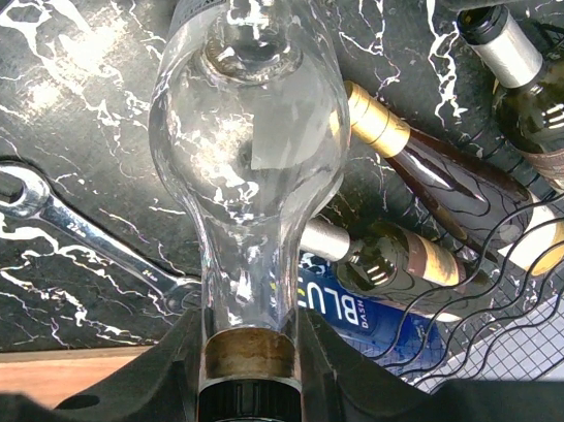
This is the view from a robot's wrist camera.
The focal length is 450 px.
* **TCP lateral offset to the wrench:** left: 15.9 centimeters
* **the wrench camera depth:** 32.8 centimeters
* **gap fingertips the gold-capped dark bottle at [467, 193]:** 29.2 centimeters
